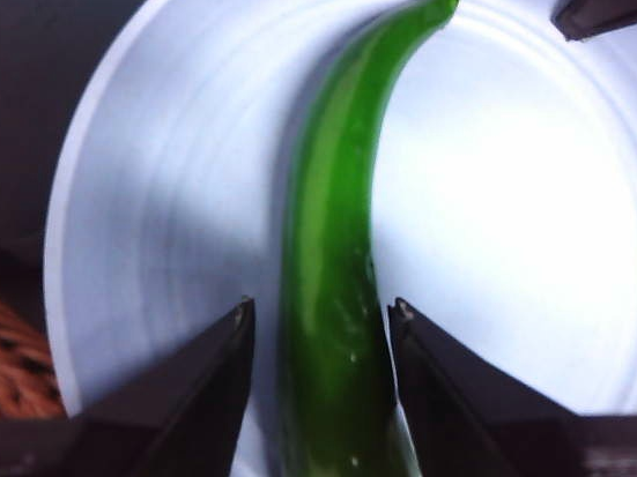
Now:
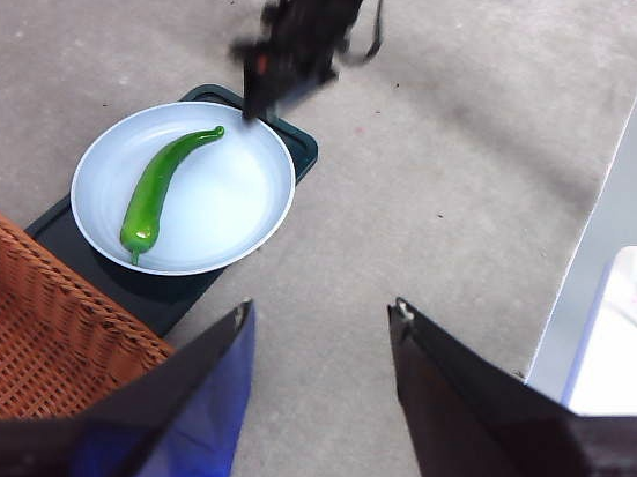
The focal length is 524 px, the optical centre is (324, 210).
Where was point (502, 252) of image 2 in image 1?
out of view
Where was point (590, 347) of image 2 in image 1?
out of view
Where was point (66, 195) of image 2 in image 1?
out of view
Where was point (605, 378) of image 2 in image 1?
out of view
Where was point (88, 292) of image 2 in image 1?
out of view
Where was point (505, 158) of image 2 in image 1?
out of view
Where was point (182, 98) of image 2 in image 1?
out of view
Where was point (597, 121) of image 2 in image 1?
out of view
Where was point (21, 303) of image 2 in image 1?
out of view
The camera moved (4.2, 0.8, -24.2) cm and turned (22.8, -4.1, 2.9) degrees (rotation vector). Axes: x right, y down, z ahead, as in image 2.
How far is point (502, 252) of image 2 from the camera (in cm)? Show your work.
Match in image 1: out of view, so can't triangulate
Depth by eye ≈ 51.0 cm
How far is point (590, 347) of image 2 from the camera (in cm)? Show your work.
Match in image 1: out of view, so can't triangulate
Depth by eye ≈ 46.3 cm
